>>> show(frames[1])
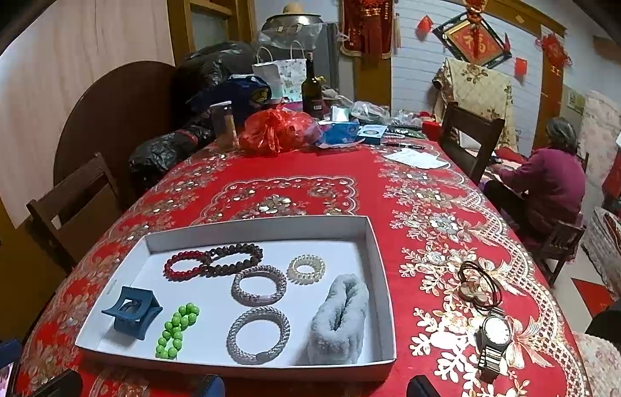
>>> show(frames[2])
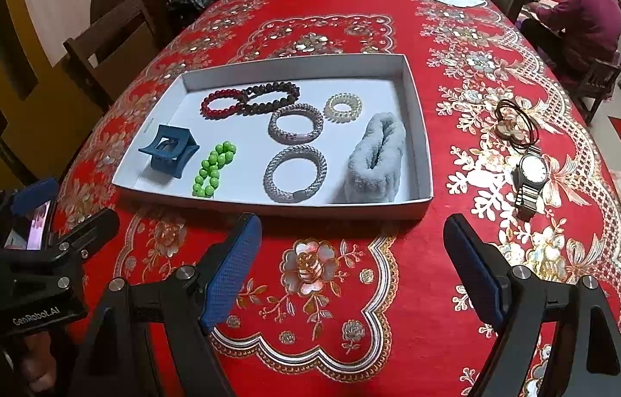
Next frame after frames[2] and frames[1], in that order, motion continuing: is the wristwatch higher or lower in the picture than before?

Lower.

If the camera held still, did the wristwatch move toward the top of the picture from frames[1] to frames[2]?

Yes.

